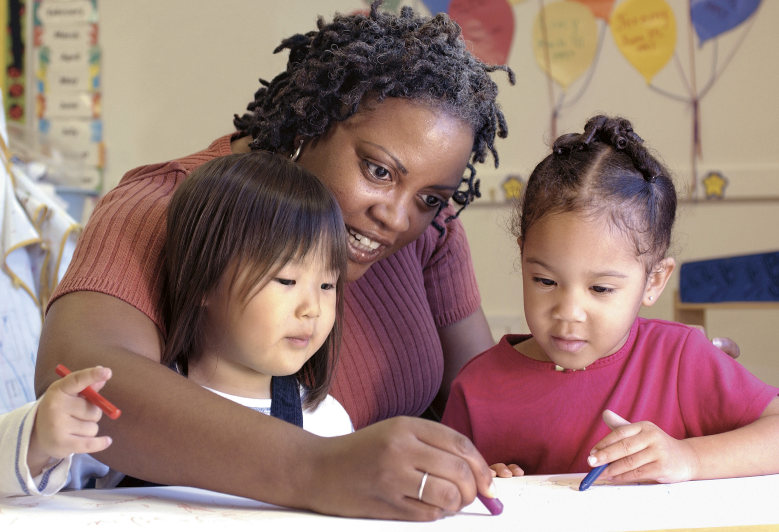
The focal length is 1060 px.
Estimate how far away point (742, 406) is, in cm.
133.1
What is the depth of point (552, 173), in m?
1.480
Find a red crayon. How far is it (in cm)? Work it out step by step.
Pixel: (92, 395)
Opposite edges: (56, 367), (118, 416)
Span in pixels = √((118 − 56)² + (416 − 367)²) = 79 px
Physical span ≈ 7.6 cm
Distance = focal length × physical span / span in pixels = 1060 × 7.6 / 79 = 102.0 cm
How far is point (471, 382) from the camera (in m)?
1.533
